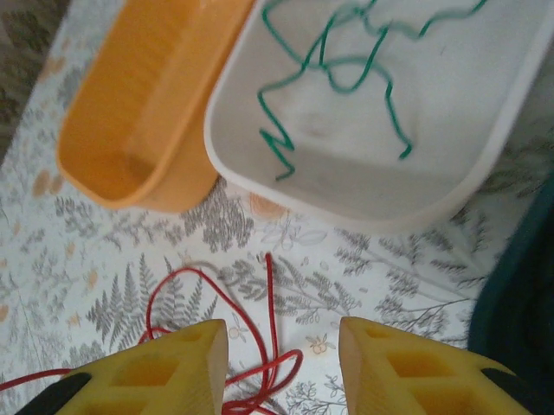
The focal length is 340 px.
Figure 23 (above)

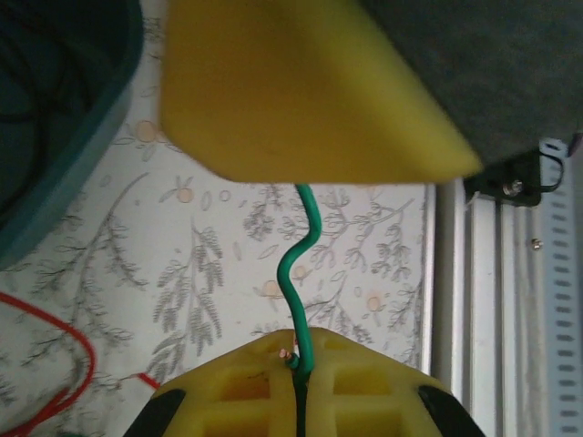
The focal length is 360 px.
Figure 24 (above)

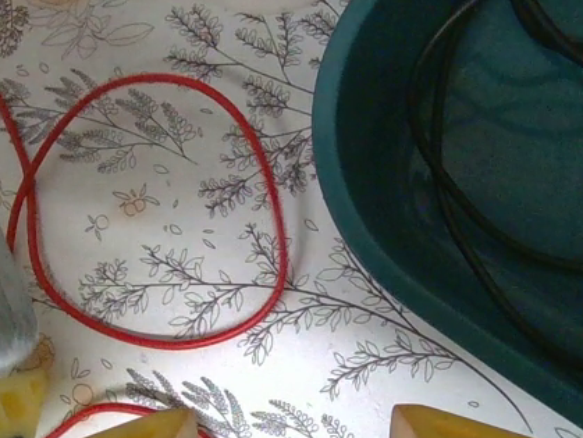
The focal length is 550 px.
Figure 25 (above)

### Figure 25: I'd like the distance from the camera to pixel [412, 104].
around 15.4 cm

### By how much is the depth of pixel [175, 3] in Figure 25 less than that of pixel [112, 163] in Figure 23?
12.5 cm

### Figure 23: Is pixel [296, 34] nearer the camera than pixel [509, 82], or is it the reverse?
pixel [509, 82]

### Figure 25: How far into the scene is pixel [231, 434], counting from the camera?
around 18.3 cm

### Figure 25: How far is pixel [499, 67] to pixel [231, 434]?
around 14.9 cm

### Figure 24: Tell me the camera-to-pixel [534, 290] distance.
around 27.7 cm

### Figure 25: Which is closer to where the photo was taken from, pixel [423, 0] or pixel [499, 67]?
pixel [423, 0]

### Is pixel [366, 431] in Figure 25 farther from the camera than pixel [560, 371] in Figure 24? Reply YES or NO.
NO

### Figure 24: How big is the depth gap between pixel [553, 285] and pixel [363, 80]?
around 25.4 cm

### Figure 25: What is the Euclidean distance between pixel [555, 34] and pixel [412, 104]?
around 4.1 cm

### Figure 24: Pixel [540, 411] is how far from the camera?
around 26.1 cm

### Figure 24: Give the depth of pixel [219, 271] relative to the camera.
around 20.2 cm

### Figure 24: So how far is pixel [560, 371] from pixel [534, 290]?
around 6.5 cm

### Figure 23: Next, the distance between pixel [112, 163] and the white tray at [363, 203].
around 25.5 cm

